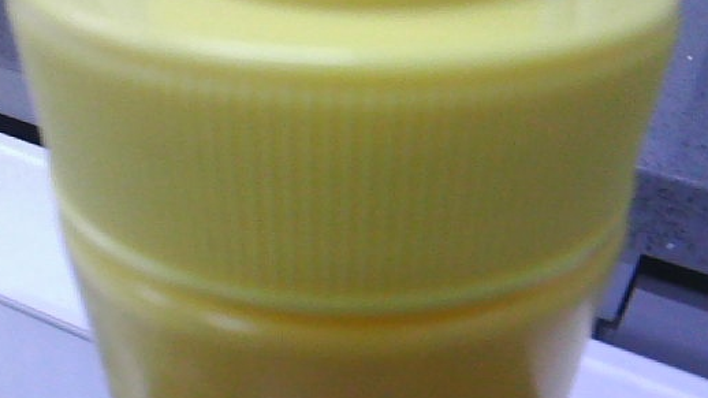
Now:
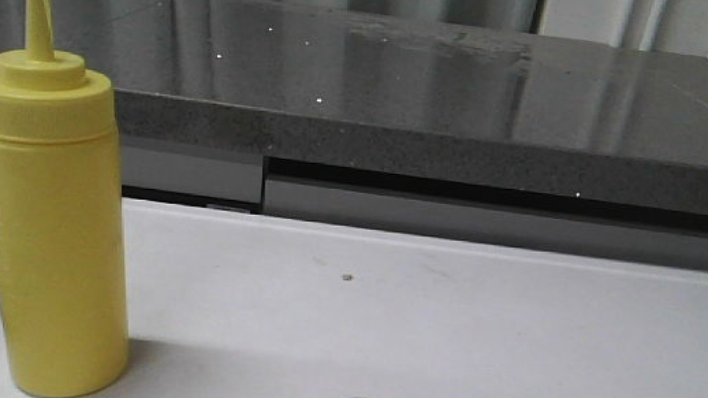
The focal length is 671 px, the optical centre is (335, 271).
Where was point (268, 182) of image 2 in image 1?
[636, 293]
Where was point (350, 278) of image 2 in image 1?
out of view
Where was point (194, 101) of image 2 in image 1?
hidden
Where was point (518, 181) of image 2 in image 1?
out of view
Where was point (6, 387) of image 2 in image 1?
out of view
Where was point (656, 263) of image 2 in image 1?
out of view
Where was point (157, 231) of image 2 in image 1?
hidden
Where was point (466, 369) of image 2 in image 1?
out of view
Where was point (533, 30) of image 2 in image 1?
out of view
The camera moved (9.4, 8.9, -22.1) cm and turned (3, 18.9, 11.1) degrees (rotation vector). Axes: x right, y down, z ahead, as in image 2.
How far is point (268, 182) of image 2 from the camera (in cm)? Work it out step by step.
Match in image 1: (636, 293)
Lens distortion: small
With the camera's turn undone = (636, 293) rotated by (-3, -18.9, -11.1) degrees = (400, 292)
Parallax in x = 400 - 268 = 132 px
Pixels from centre = 400 - 335 = 65 px
Depth = (focal length * move right - pixels from centre * move ahead) / parallax = (671 * 9.4 - 65 * (-22.1)) / 132 = (6307.4 - (-1436.5)) / 132 = 7743.9 / 132 = 58.7 cm
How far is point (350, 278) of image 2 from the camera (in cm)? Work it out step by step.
Match in image 1: out of view, so can't triangulate
Depth: about 51.0 cm
